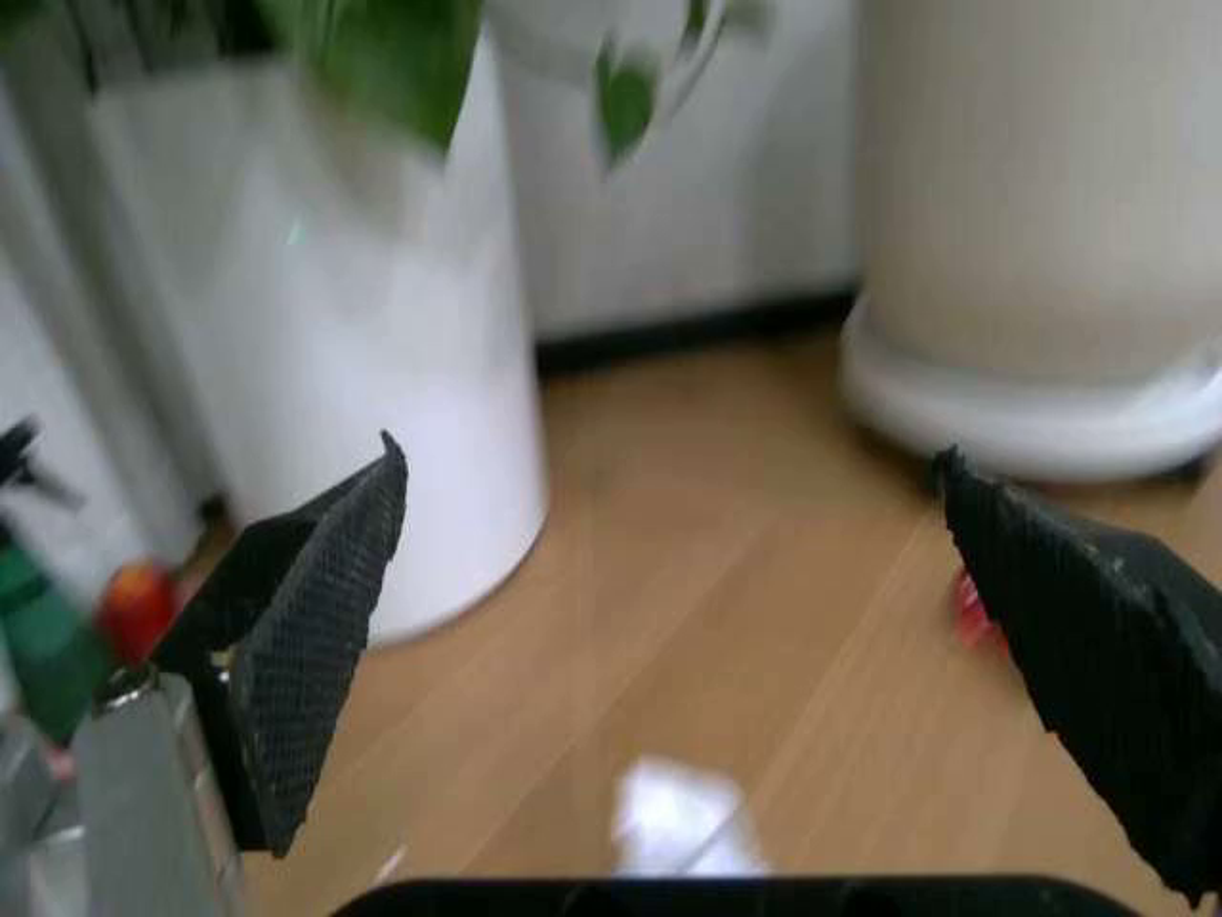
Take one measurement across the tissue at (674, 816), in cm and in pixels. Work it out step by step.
Physical span ≈ 9.0 cm
Opposite edges: (615, 816), (745, 816)
Apparent span = 745 − 615 = 130 px
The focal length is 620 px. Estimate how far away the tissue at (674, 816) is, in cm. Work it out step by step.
Distance from the camera = focal length × physical span / apparent span = 620 × 9.0 / 130 = 42.9 cm
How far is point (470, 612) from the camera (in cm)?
61.4
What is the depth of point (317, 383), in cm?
52.2
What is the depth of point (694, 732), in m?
0.478
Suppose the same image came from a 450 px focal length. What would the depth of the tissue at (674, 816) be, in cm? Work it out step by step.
Distance from the camera = focal length × physical span / apparent span = 450 × 9.0 / 130 = 31.2 cm
